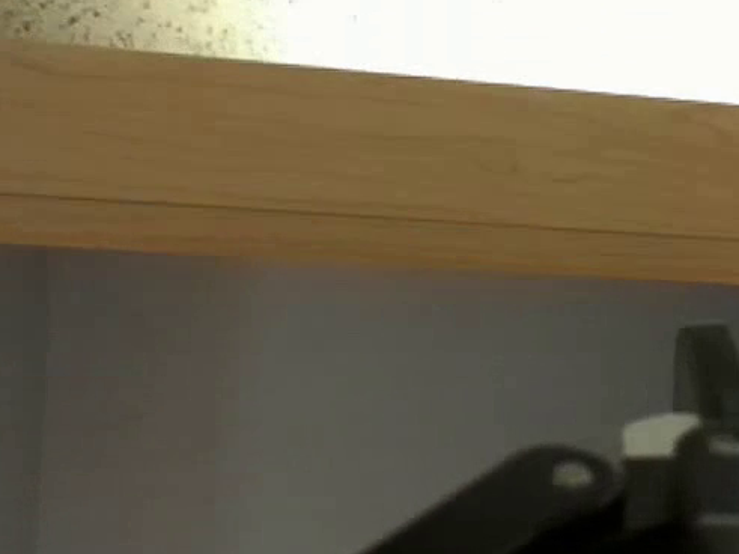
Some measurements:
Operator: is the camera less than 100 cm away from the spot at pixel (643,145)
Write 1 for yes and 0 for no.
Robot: 1
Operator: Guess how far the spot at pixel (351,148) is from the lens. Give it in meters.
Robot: About 0.394 m.
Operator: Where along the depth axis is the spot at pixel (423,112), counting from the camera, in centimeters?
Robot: About 39.4 cm.
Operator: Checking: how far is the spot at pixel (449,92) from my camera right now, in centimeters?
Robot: About 39.4 cm.
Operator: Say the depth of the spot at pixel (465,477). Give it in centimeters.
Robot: About 67.6 cm.
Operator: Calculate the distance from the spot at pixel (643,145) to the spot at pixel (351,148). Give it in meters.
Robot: About 0.105 m.
